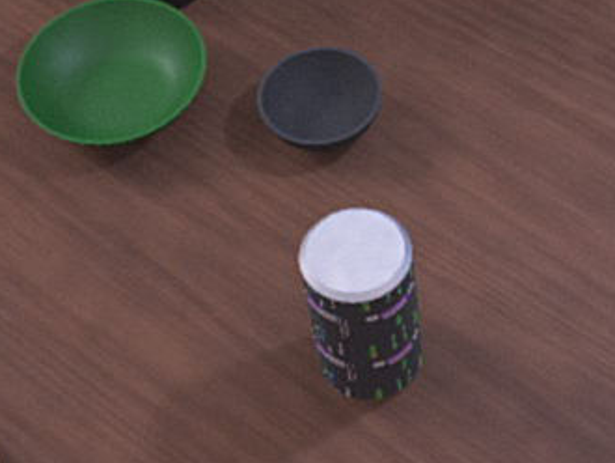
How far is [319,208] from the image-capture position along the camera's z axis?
3.978ft

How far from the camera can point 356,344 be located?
1065mm

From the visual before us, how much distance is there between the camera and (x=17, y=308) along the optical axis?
1192mm

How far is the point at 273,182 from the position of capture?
1229 millimetres

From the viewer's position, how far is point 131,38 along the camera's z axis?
4.274ft

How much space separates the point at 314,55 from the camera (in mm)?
1253

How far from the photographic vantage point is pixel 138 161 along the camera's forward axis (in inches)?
49.29

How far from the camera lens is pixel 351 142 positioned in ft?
3.99

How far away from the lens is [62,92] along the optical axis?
4.219ft
